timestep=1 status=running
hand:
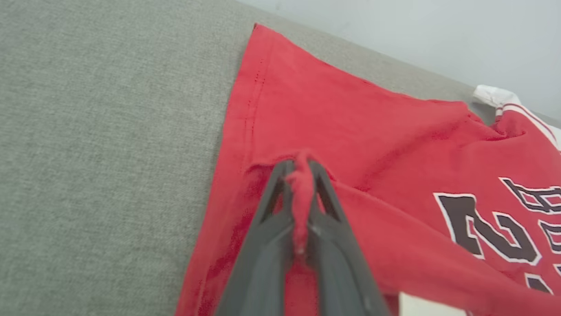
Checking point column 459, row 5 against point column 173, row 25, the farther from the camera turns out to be point column 459, row 5.
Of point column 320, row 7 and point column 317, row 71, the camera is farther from point column 320, row 7.
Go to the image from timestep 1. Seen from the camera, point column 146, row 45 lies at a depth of 8.2 inches.
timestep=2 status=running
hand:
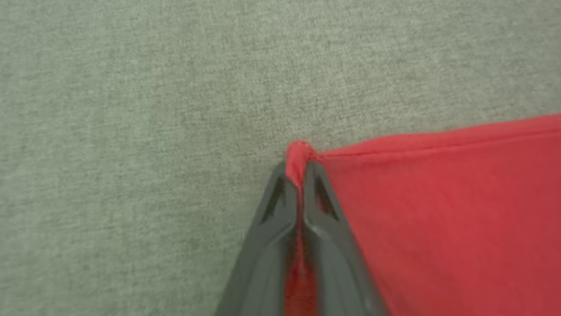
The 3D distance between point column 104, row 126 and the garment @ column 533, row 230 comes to 5.1 inches.
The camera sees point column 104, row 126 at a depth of 4.1 inches.
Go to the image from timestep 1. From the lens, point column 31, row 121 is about 5.9 inches away.
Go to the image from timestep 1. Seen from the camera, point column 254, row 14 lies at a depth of 11.9 inches.
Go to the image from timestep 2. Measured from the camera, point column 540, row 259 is 3.3 inches away.
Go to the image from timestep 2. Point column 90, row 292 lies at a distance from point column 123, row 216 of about 0.8 inches.
